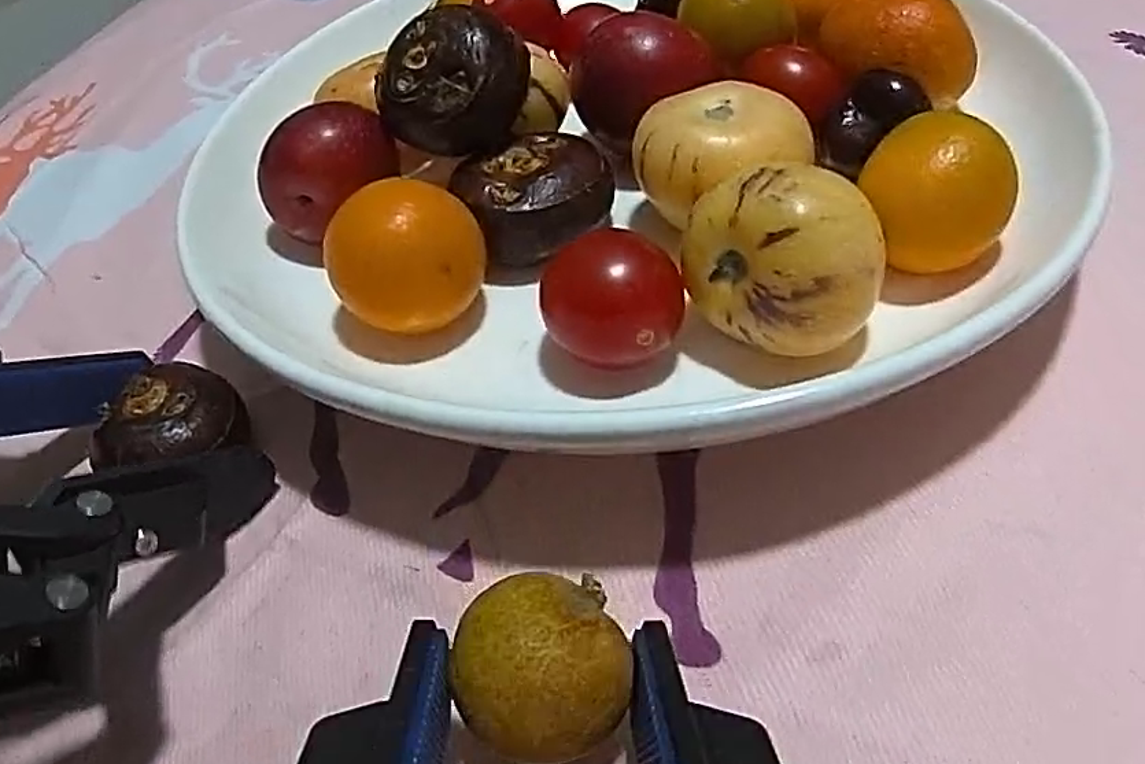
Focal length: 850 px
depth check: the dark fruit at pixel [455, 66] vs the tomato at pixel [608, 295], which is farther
The dark fruit.
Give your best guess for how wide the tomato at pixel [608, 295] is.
Approximately 29 mm.
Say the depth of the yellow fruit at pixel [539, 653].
Approximately 114 mm.
